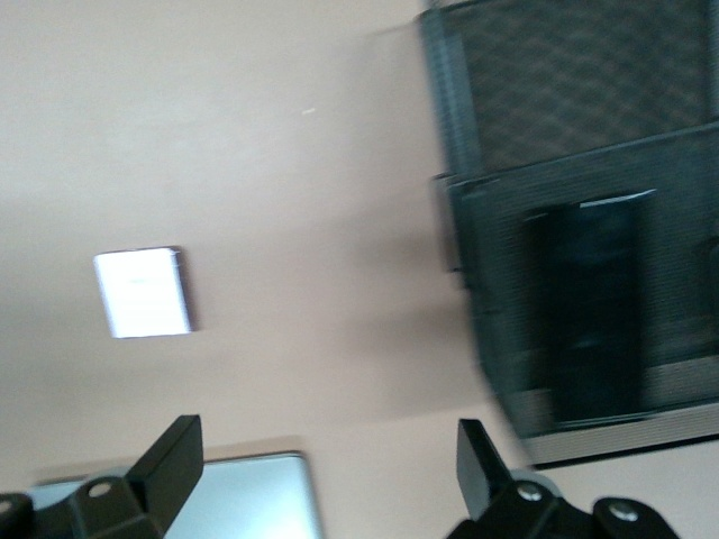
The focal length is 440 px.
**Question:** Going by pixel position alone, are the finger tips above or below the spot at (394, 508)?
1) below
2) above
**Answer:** 2

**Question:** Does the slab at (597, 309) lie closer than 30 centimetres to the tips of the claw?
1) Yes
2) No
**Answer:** 1

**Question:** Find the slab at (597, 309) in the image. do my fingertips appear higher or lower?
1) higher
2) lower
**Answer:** 2

